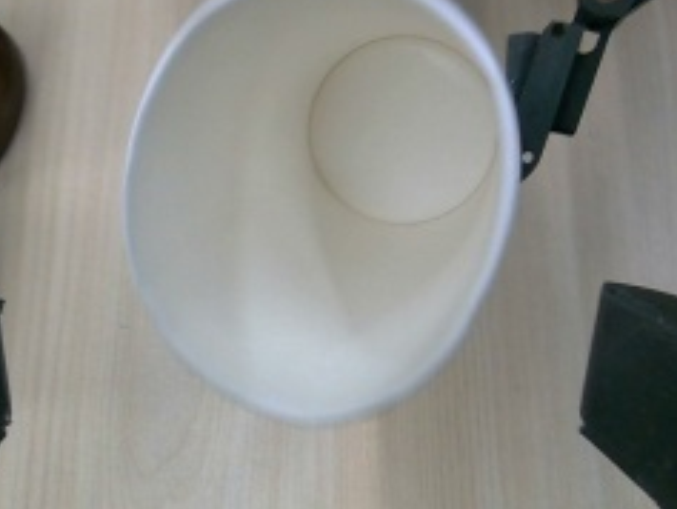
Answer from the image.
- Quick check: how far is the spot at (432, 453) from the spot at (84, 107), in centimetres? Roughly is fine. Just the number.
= 20
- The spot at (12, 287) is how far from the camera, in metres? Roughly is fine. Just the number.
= 0.24
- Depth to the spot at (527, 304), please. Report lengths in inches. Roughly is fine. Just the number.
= 9
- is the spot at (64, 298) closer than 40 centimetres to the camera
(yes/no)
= yes
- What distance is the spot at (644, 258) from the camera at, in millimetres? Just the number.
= 215
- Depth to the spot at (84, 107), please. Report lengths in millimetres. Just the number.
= 264
